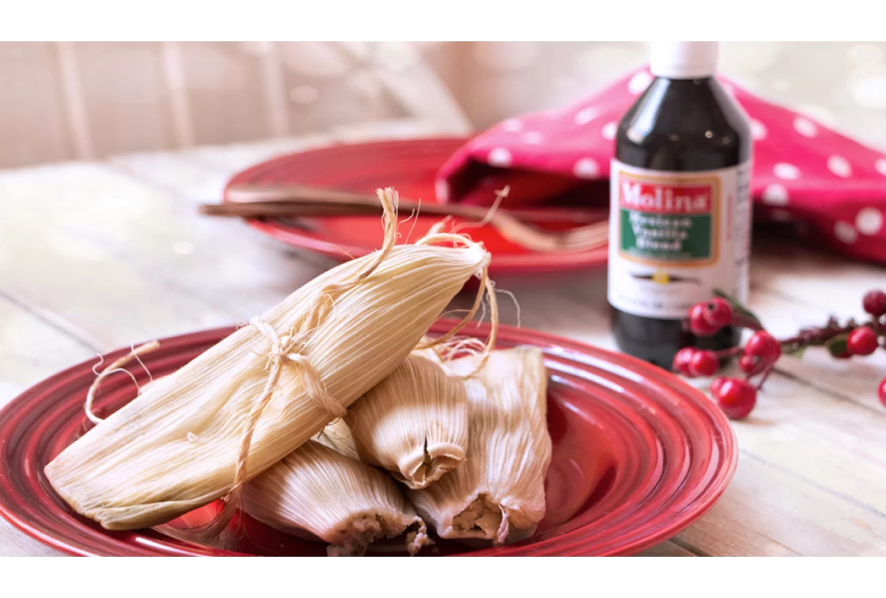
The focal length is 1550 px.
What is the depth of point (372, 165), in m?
0.93
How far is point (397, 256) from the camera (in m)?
0.55
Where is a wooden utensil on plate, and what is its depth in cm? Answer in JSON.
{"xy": [371, 206], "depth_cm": 78.6}
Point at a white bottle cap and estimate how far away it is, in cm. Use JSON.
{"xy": [684, 59], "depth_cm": 63.4}
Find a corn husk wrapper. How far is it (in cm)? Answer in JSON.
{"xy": [233, 379], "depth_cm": 53.4}
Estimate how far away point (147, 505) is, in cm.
51.4
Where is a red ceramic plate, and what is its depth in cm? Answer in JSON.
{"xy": [409, 183], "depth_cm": 91.9}
